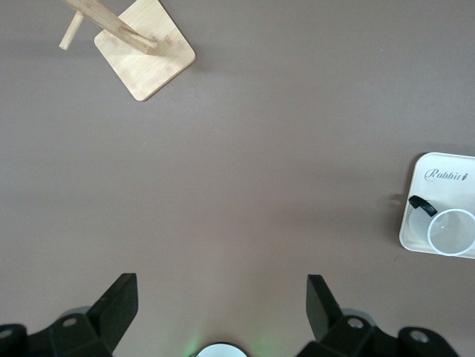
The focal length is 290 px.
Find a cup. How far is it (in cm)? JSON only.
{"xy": [446, 227], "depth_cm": 62.8}
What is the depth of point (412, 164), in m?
0.615
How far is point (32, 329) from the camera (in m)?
0.745
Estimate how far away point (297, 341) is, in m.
0.707
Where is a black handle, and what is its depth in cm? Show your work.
Position in the image: (416, 201)
Opposite edges: (410, 198), (437, 213)
Size in pixels = √((437 − 410)² + (213 − 198)²) = 31 px
True size ≈ 5.9 cm
Distance from the camera = focal length × true size ÷ size in pixels = 290 × 5.9 ÷ 31 = 55.2 cm
